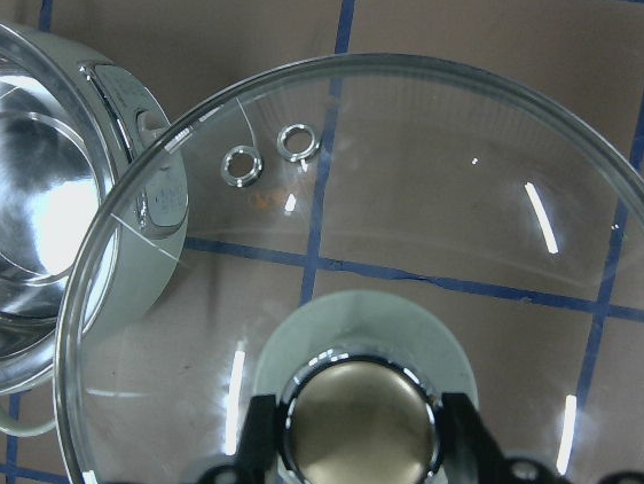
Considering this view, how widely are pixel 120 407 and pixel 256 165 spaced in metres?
0.234

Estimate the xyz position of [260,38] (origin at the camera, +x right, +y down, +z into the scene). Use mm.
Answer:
(-48, -160, 412)

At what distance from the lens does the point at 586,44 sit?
15.47 inches

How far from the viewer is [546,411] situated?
0.437 meters

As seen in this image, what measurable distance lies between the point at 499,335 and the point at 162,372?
0.267 meters

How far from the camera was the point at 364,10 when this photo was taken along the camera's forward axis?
0.403 metres

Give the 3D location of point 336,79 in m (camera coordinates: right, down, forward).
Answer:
(0.006, -0.065, 0.209)

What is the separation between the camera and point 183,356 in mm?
411

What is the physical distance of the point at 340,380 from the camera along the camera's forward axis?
0.473 ft

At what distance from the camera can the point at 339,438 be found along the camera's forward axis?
0.142 meters

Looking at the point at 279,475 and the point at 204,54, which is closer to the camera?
the point at 279,475

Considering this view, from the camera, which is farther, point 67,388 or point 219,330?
point 219,330

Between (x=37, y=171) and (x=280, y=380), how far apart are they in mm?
324

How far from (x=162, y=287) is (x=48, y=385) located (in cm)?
16.9

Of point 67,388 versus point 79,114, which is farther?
point 79,114

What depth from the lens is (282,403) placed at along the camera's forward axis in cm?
14.8

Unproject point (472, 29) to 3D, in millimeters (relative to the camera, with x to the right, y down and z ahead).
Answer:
(115, -162, 398)

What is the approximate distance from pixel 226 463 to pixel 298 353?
5.2cm

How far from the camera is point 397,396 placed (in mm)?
142

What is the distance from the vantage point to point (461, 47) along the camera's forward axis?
1.316ft

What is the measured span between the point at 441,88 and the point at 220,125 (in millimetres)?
91

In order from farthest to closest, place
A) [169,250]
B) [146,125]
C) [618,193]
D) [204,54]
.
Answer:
[204,54] > [169,250] > [146,125] > [618,193]

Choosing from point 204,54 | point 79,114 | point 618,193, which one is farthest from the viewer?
point 204,54
